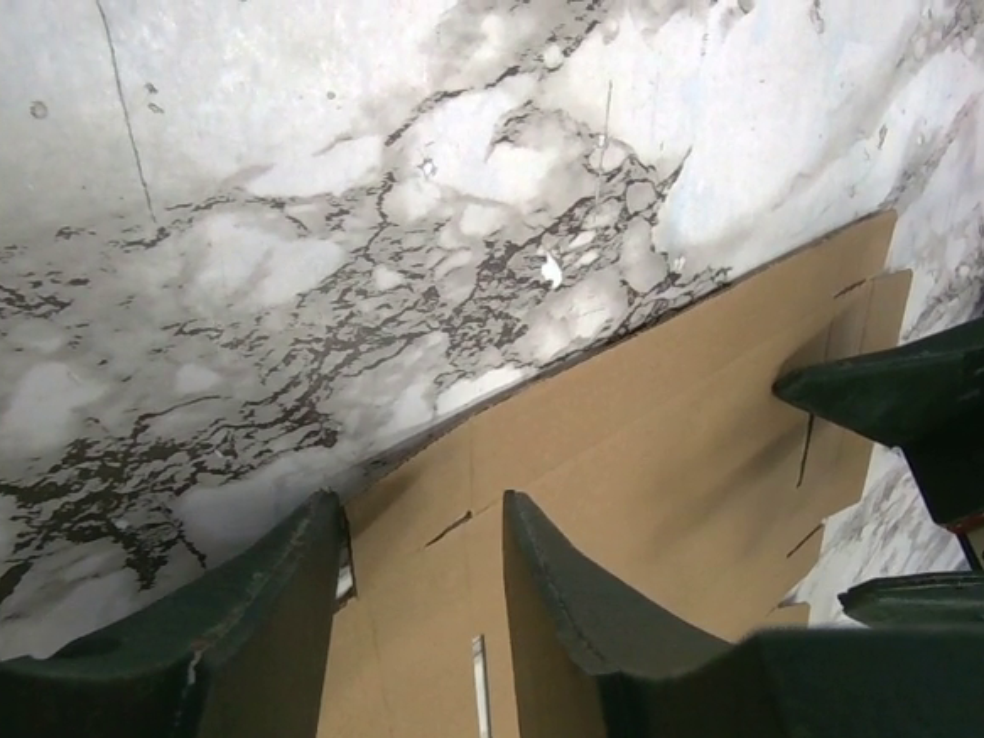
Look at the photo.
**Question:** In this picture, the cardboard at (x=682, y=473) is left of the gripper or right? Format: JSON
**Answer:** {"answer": "right"}

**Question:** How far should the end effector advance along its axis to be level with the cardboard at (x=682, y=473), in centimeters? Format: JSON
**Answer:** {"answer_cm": 6.4}

